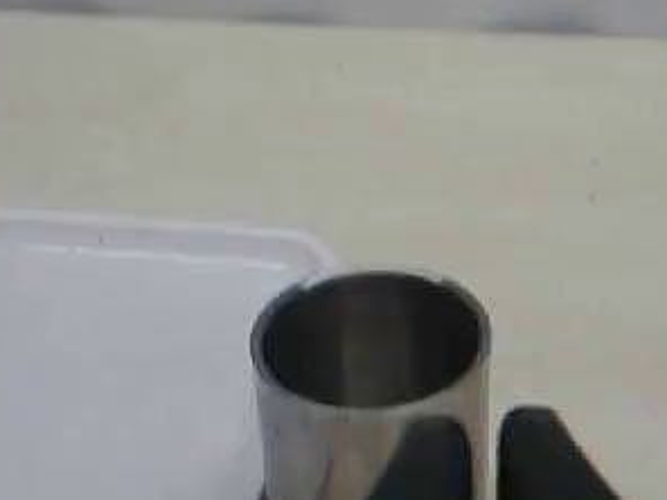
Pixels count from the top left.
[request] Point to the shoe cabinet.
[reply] shoe cabinet not found
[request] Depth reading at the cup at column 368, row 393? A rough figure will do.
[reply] ~380 mm
